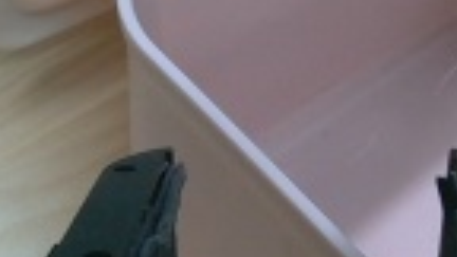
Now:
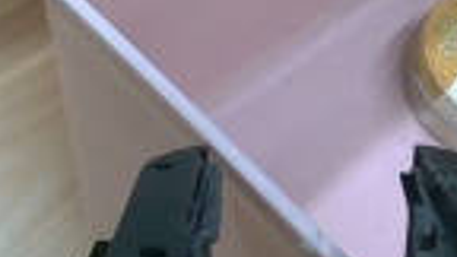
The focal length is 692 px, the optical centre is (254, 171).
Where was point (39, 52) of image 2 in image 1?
[96, 98]
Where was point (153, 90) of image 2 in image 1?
[227, 142]
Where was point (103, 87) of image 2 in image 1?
[176, 136]
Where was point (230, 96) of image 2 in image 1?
[271, 145]
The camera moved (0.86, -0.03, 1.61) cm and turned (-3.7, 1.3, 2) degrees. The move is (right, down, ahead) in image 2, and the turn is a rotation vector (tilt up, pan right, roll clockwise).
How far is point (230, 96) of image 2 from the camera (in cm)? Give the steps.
Same point in image 1: (271, 145)
Lens distortion: small
Corrected for the turn = (271, 145) rotated by (3.7, -1.3, -2) degrees = (254, 100)
Disparity in x = 254 - 230 = 24 px
Pixels from centre = 254 - 254 = 0 px
Depth = (focal length * move right - pixels from centre * move ahead) / disparity = (692 * 0.86 - 0 * 1.61) / 24 = (595.12 - 0) / 24 = 595.12 / 24 = 24.8 cm
